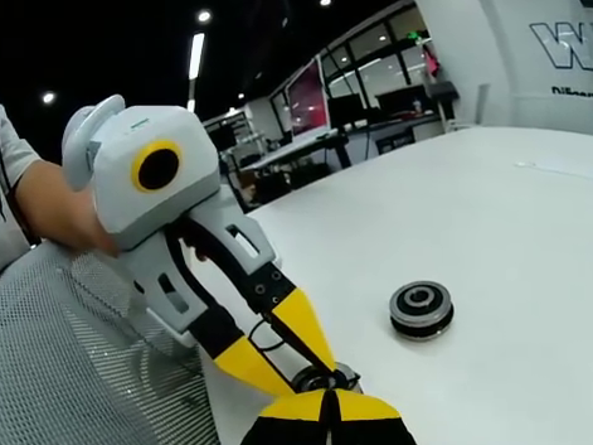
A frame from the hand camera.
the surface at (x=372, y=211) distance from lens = 37.5cm
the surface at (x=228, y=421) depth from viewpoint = 13.3cm
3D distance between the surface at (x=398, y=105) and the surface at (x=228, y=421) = 321.1cm
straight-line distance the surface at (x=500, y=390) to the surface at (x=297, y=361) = 13.2cm
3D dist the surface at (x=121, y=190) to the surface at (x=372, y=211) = 32.8cm
